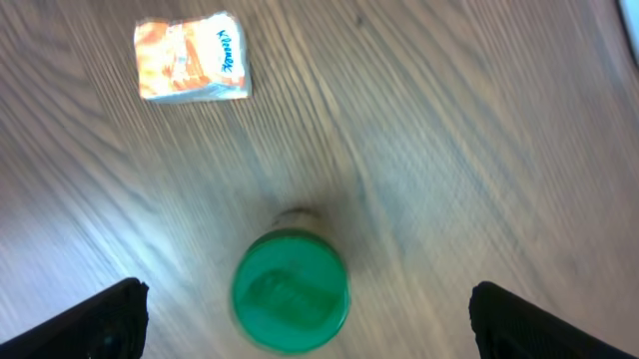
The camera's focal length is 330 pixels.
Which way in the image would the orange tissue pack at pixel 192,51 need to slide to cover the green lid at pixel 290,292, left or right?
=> Right.
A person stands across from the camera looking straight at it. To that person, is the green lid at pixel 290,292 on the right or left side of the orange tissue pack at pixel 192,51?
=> Left.
